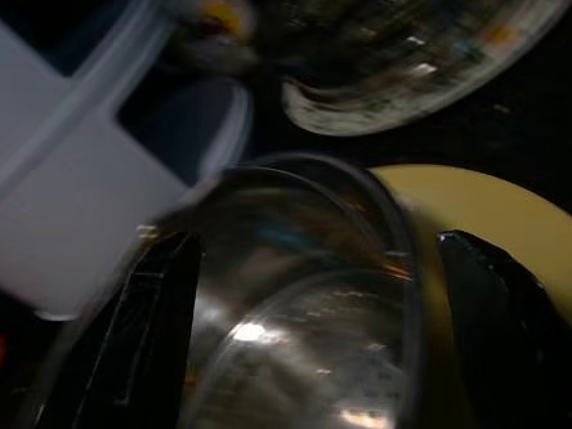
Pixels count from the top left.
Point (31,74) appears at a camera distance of 27 centimetres.
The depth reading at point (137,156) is 31 centimetres.
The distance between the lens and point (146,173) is 31 centimetres.
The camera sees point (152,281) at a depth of 8 centimetres.
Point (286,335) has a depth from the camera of 21 centimetres.
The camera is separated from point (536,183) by 20 centimetres.
